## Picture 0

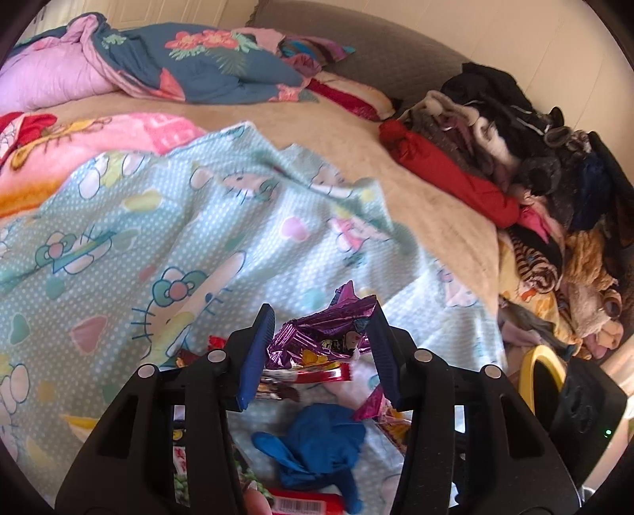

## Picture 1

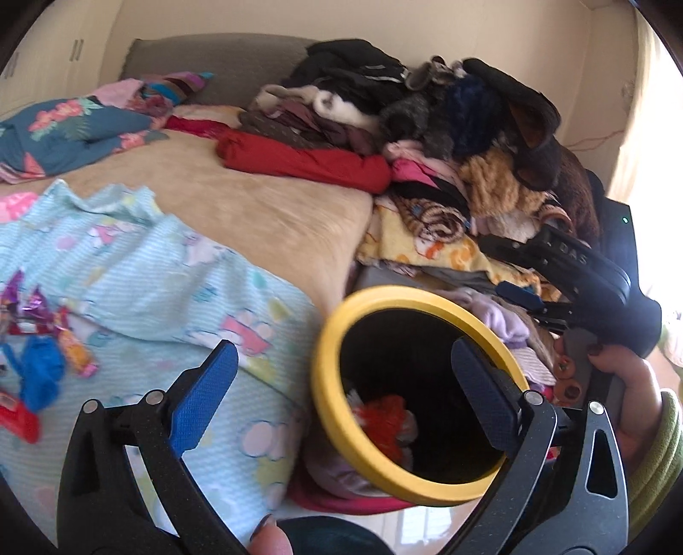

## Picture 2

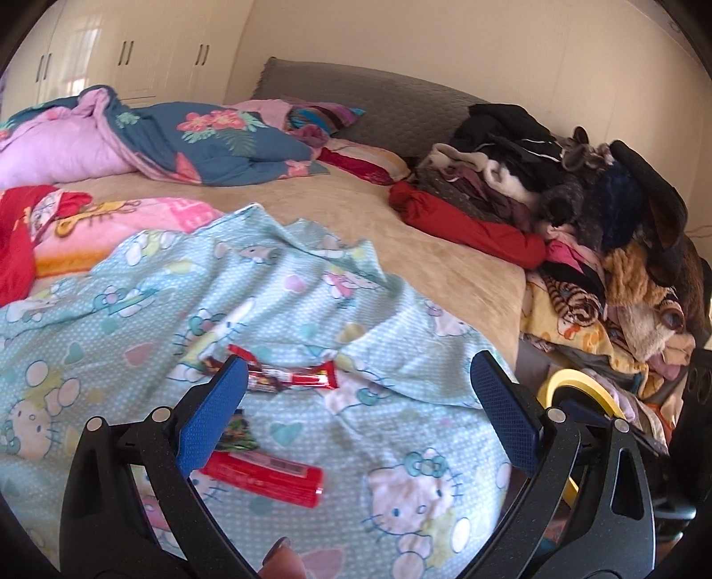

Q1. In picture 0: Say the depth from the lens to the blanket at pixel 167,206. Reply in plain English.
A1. The z-distance from the camera to the blanket at pixel 167,206 is 19.0 cm.

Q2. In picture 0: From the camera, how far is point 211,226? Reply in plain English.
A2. In camera coordinates, point 211,226 has a depth of 19.8 cm.

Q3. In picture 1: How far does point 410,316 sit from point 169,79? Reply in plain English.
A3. The segment joining point 169,79 and point 410,316 has a length of 166.0 cm.

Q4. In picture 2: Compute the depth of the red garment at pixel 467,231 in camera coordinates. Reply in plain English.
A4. The camera is separated from the red garment at pixel 467,231 by 73.1 cm.

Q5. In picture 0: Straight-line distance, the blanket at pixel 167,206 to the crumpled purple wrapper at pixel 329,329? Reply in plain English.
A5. A string stretched from the blanket at pixel 167,206 to the crumpled purple wrapper at pixel 329,329 would measure 17.9 cm.

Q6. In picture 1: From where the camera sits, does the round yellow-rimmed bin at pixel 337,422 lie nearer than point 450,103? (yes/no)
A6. yes

